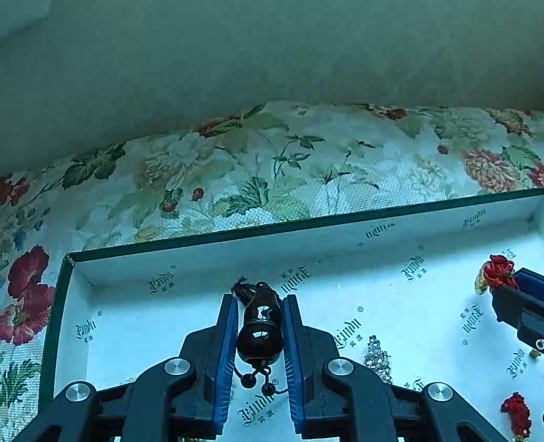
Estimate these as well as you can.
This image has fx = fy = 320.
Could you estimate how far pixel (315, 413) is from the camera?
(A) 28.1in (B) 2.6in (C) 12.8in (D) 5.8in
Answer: (B) 2.6in
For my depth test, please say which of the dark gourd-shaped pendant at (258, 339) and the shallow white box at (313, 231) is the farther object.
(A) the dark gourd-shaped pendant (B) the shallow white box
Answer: (B) the shallow white box
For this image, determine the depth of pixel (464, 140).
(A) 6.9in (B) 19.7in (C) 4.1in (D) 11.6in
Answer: (D) 11.6in
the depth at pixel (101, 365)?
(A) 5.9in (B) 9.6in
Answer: (A) 5.9in
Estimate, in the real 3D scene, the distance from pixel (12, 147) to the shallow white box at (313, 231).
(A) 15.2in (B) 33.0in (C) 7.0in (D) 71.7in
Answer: (A) 15.2in
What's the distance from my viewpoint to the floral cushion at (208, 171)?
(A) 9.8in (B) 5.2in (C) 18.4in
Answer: (A) 9.8in
